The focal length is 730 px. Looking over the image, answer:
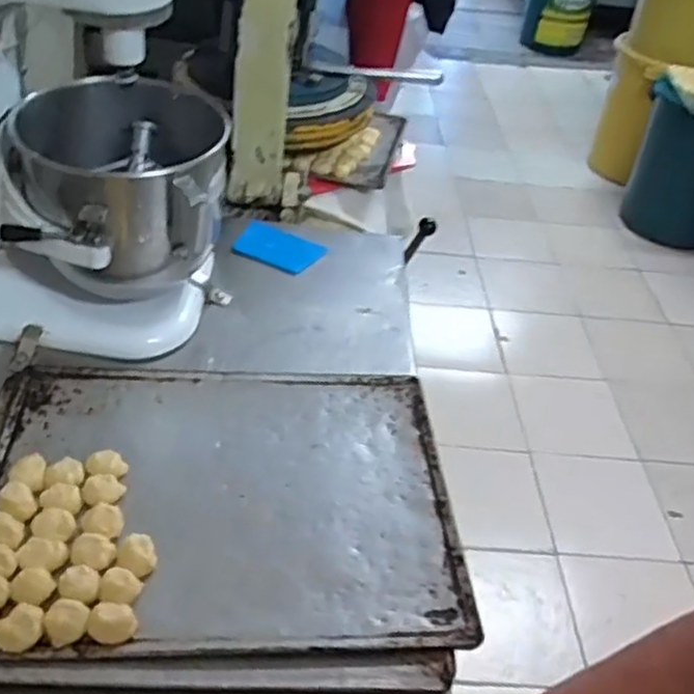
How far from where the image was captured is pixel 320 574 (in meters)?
0.688

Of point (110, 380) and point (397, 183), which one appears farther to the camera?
point (397, 183)

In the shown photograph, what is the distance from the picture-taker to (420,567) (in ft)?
2.313

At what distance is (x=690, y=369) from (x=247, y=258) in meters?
1.665

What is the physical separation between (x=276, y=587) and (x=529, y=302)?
75.40 inches

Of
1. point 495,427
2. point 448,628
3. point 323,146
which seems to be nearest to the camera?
point 448,628

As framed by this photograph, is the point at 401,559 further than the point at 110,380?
No

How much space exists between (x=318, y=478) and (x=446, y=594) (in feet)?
0.552

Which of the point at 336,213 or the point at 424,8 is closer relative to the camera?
the point at 336,213

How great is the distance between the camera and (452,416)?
195.1cm

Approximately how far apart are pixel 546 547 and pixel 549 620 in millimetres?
168

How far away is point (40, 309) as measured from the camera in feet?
2.839

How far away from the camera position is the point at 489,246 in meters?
2.607

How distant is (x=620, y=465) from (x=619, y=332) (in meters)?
0.525

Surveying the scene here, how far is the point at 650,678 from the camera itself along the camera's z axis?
1.336 feet

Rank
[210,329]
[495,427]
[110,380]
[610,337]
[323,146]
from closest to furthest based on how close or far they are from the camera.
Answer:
1. [110,380]
2. [210,329]
3. [323,146]
4. [495,427]
5. [610,337]

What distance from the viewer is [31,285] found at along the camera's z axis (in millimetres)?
869

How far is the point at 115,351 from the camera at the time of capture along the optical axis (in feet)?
2.870

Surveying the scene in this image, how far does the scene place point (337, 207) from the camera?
1.292 meters

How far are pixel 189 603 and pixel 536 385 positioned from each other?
160.9 cm

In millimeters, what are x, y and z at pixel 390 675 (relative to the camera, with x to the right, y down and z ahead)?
(35, 269, 628)

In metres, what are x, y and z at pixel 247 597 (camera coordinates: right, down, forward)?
(-0.089, 0.218, 0.658)

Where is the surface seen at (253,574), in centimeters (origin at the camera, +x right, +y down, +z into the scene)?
(-8.6, 20.3, 67.5)
